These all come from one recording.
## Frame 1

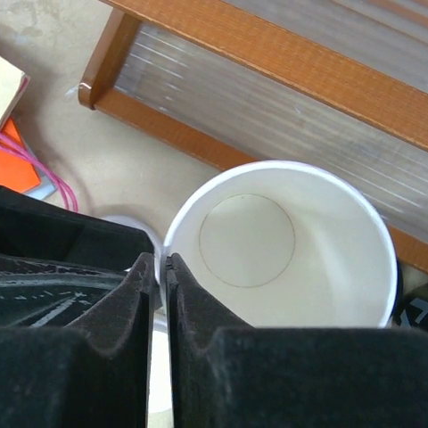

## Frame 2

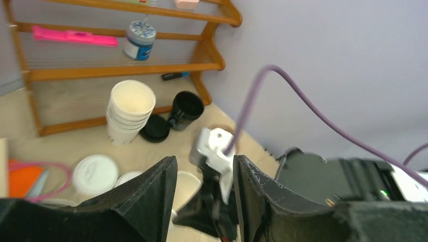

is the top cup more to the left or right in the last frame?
left
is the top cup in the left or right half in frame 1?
right
